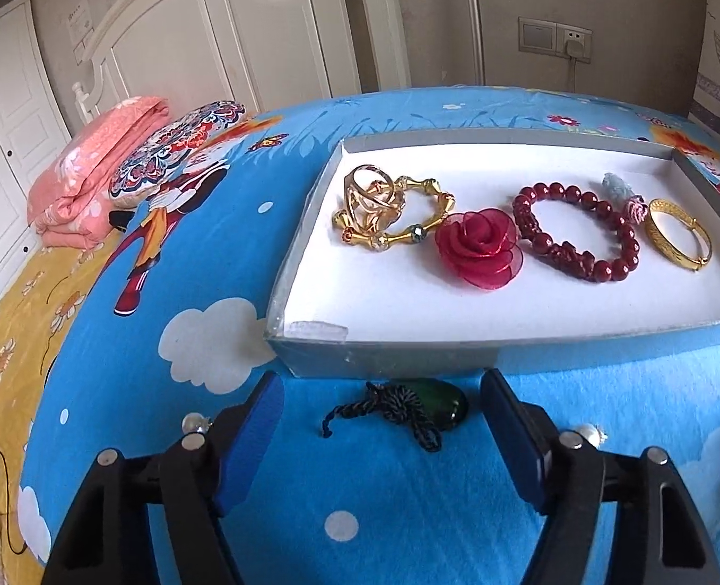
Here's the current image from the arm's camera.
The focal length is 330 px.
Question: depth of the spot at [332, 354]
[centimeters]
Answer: 11.9 cm.

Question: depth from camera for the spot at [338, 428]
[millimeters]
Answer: 126 mm.

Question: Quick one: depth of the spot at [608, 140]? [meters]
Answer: 0.183 m.

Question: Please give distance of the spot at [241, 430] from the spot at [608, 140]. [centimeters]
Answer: 29.5 cm.

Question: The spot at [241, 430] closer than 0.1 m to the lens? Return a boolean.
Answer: True

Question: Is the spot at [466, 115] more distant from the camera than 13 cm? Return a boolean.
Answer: True

